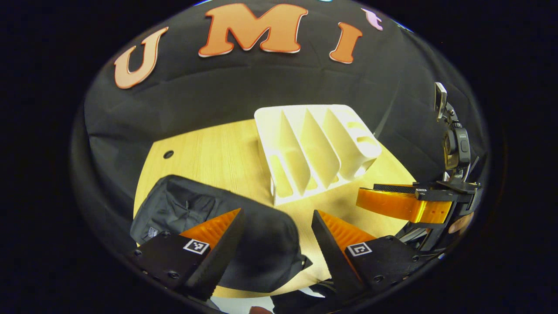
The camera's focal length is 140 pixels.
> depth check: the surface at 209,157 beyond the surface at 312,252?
Yes
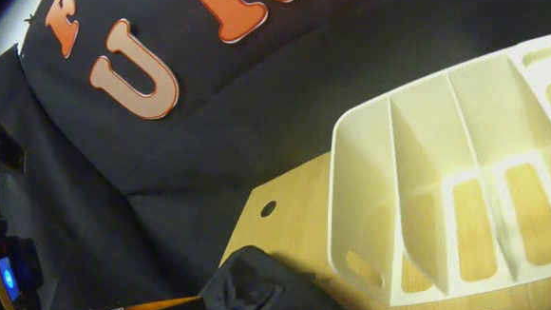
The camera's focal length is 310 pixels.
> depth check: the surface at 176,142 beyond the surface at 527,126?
Yes
